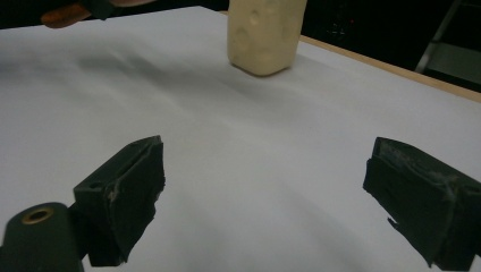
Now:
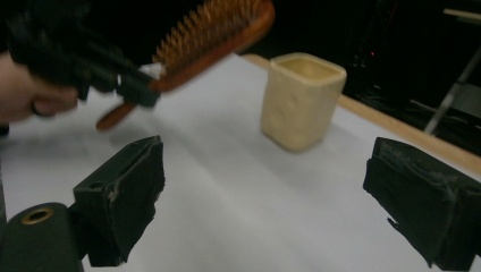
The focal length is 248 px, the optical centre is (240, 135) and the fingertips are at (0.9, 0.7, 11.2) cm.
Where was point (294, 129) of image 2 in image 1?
[259, 49]
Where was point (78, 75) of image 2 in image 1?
out of view
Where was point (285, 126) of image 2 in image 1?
[250, 47]
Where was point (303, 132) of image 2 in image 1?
[269, 50]
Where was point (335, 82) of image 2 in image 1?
out of view
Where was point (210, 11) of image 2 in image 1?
out of view
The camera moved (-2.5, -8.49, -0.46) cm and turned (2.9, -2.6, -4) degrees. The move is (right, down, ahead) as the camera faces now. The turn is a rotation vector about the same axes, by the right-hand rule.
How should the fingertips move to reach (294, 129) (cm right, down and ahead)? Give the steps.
Same point in image 1: (259, 49)
Lens distortion: small
Without the rotation = (259, 49) rotated by (-2.9, 2.6, 4) degrees = (275, 64)
Parallax in y = 64 - 129 = -65 px
Pixels from centre = 64 - 135 = -71 px
Depth = (focal length * move down - pixels from centre * move ahead) / parallax = (248 * (-8.49) - (-71) * (-0.46)) / (-65) = (-2105.52 - 32.66) / (-65) = -2138.18 / (-65) = 32.9 cm
Right of the camera = (x - centre x) * depth / focal length = (294 - 240) * 32.9 / 248 = 7.2 cm
Down from the camera = (y - centre y) * depth / focal length = (129 - 135) * 32.9 / 248 = -0.8 cm
From the fingertips = (right, down, depth) - fingertips = (7.2, -0.8, 32.9) - (0.9, 0.7, 11.2) = (6.3, -1.5, 21.7) cm
Would the fingertips close on that exact spot? no
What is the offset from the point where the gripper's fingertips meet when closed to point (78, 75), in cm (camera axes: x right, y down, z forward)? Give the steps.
Same point in image 1: out of view, so can't triangulate
Depth by eye ~ 21.6 cm
Right of the camera = (x - centre x) * depth / focal length = (78 - 240) * 21.6 / 248 = -14.1 cm
Down from the camera = (y - centre y) * depth / focal length = (75 - 135) * 21.6 / 248 = -5.2 cm
From the fingertips = (right, down, depth) - fingertips = (-14.1, -5.2, 21.6) - (0.9, 0.7, 11.2) = (-15.0, -5.9, 10.4) cm
Would the fingertips close on that exact spot? no
